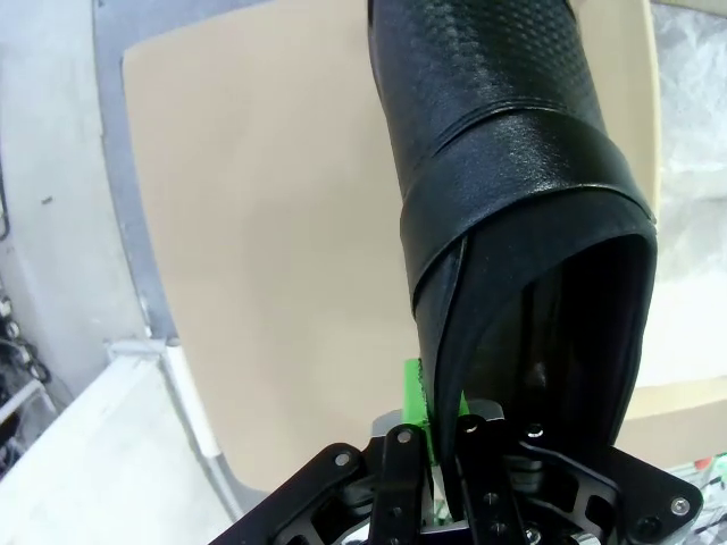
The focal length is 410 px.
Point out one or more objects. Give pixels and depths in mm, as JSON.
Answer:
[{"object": "shoe", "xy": [510, 228], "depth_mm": 83}]

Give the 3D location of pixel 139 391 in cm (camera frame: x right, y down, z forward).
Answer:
(-91.9, 45.6, 146.5)

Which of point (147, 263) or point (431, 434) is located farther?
point (147, 263)

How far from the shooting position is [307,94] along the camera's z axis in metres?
0.328

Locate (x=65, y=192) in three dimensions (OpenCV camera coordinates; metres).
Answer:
(-1.266, -0.366, 1.392)

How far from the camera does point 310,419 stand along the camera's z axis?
18.70 inches

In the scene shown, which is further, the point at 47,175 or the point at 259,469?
the point at 47,175

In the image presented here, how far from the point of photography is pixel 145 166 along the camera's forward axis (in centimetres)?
37.0

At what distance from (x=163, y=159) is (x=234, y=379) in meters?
0.263

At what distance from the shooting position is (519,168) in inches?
3.34

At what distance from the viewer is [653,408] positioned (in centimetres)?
37.5

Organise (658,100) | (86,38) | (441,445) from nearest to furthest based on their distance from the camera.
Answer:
(441,445) → (658,100) → (86,38)

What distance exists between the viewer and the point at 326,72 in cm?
31.9

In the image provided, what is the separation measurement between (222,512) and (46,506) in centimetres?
117.0

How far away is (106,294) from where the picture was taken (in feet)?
5.105

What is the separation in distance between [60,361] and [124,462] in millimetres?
932

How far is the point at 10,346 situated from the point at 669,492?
2770 mm

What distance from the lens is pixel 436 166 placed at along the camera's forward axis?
9.8 centimetres
